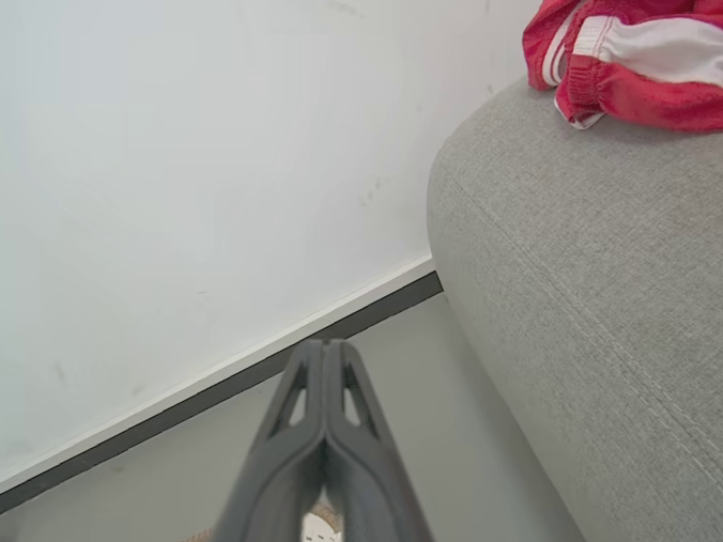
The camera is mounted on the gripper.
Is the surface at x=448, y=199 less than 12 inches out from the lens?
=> no
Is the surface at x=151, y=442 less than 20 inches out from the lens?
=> no
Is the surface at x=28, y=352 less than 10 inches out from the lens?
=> no
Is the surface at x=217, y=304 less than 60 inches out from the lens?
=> yes
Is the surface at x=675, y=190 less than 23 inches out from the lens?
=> yes
